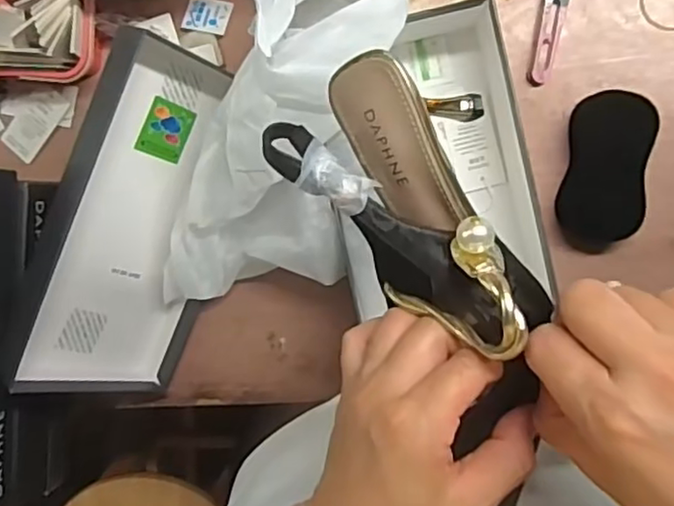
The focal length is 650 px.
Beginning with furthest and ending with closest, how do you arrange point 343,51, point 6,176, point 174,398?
point 174,398
point 6,176
point 343,51

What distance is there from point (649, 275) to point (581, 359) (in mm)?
385

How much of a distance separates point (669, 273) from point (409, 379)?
0.40 meters

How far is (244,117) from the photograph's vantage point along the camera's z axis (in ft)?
1.54

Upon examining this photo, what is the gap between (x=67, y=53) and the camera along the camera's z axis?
1.820 feet

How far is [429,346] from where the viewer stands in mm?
296

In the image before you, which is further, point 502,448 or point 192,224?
point 192,224

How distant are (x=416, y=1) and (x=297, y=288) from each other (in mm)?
284

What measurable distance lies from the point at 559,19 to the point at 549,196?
15.7 cm

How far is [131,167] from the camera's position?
1.774 feet

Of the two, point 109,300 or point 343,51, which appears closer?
point 343,51

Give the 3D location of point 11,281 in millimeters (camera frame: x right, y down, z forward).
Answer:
(-281, 24, 537)

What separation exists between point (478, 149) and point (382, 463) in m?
0.39

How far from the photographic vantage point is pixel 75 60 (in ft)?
1.85

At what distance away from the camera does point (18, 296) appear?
545 mm

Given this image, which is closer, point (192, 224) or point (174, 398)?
point (192, 224)

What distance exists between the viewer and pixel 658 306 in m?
0.26

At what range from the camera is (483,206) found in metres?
0.59

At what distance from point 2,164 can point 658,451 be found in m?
0.63

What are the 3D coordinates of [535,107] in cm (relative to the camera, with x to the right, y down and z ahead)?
(17.5, -13.2, 59.0)

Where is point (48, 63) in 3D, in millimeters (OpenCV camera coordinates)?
(-267, -174, 566)

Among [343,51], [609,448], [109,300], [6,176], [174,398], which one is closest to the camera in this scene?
[609,448]

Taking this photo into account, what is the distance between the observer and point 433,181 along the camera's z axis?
29.4 centimetres
